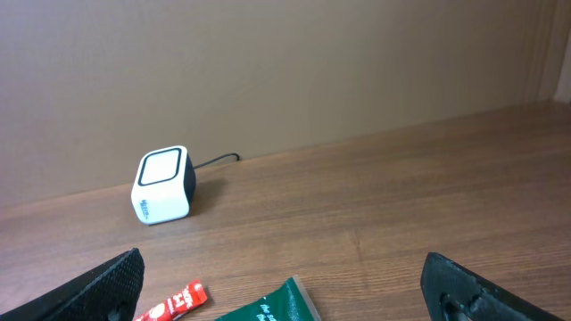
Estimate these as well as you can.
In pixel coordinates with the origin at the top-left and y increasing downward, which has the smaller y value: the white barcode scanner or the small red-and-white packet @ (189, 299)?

the white barcode scanner

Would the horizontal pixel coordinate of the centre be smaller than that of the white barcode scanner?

no

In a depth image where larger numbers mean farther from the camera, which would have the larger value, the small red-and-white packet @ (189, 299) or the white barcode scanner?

the white barcode scanner

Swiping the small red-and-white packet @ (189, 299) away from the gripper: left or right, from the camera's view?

left

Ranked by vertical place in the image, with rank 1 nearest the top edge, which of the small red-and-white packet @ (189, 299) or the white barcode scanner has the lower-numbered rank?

the white barcode scanner

